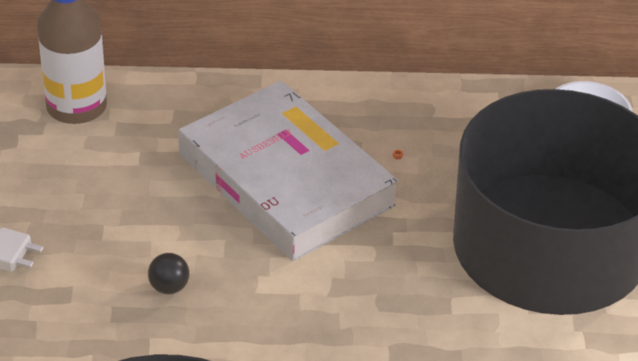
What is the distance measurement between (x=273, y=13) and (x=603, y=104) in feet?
2.073

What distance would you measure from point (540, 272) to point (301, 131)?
311 millimetres

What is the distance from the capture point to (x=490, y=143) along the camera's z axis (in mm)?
1712

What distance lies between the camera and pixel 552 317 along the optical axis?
163.0cm

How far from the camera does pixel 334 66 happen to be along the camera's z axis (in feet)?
7.429

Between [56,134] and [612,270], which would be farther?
[56,134]

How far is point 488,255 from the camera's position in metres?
1.619

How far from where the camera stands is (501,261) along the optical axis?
161.0cm

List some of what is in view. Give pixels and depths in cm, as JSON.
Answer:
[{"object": "ball", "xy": [168, 273], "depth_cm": 161.1}, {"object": "book", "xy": [287, 169], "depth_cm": 172.0}]

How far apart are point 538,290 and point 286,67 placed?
2.439 ft

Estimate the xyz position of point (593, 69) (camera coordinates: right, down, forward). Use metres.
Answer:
(0.362, -0.147, 2.266)

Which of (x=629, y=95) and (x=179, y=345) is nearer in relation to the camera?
(x=179, y=345)

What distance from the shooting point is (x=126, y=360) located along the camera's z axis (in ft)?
4.980

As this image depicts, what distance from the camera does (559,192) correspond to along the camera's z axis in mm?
1749

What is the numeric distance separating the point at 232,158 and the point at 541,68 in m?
0.669

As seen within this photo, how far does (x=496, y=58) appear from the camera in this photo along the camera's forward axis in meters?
2.254

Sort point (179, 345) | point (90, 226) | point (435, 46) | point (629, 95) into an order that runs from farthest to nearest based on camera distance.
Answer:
point (435, 46), point (629, 95), point (90, 226), point (179, 345)

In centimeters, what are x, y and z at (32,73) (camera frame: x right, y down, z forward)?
(-31.2, -11.7, 187.2)
